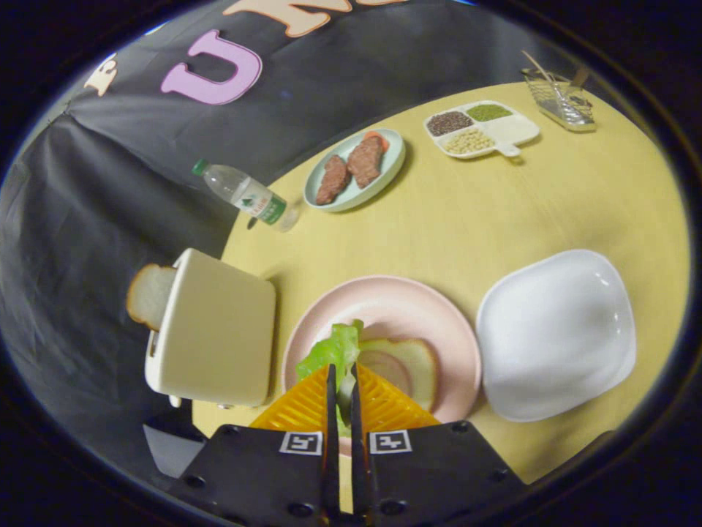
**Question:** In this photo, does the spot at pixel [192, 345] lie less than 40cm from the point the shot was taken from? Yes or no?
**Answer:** yes

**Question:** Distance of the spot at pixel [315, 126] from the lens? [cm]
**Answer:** 61.8cm

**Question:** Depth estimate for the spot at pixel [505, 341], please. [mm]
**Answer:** 152mm

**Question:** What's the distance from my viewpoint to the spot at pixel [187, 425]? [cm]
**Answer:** 52.5cm

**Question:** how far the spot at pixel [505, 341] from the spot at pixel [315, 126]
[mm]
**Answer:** 759mm

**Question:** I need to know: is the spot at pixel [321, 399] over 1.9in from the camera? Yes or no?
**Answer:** yes

